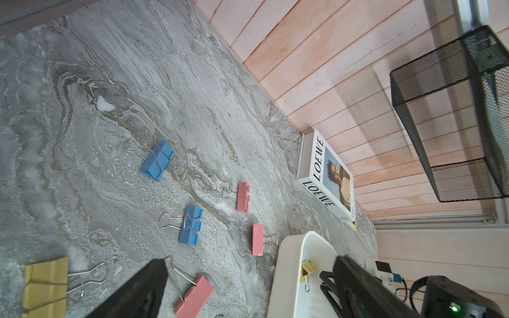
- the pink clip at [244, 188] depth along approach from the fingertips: 0.22 metres.
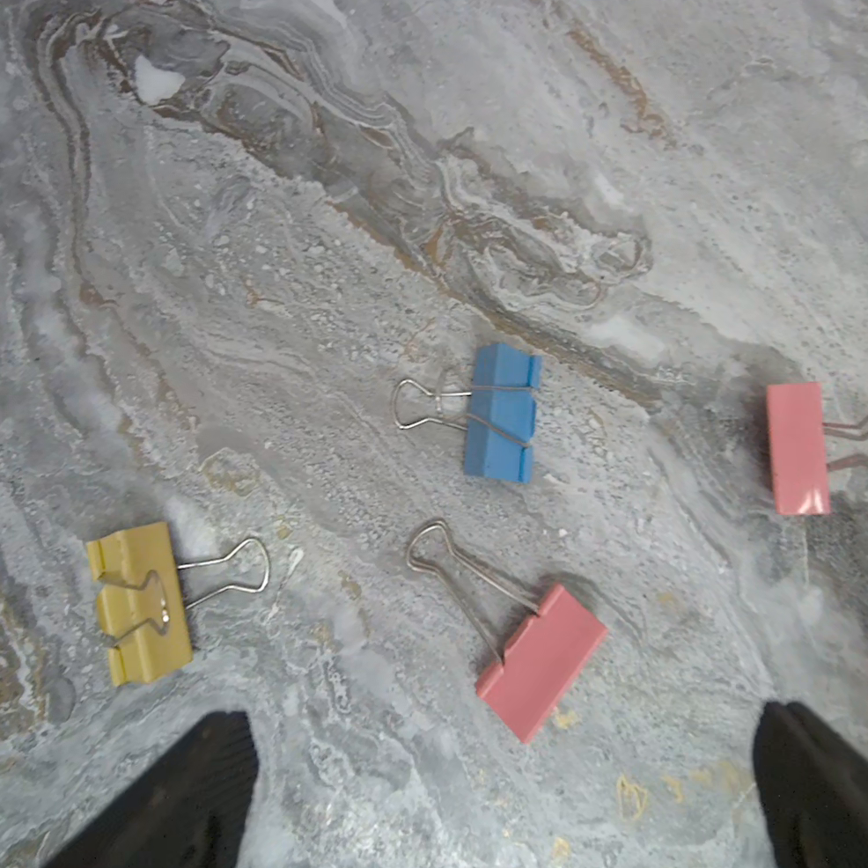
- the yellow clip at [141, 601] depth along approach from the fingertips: 0.09 metres.
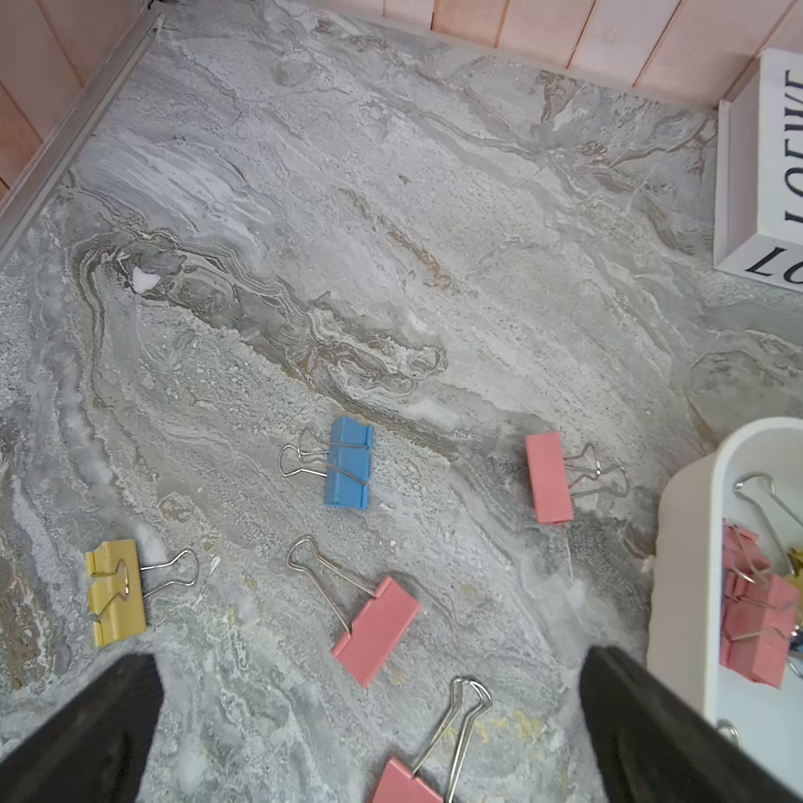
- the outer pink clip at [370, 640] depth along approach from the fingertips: 0.10 metres.
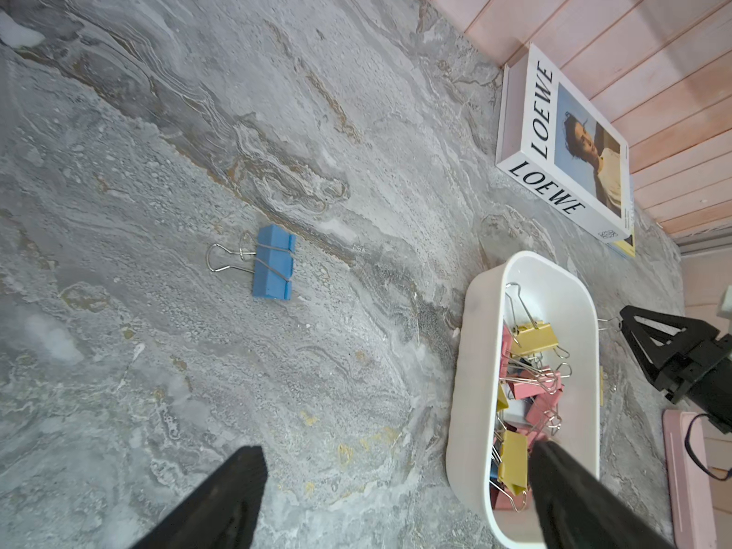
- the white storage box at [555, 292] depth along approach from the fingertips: 0.25 metres.
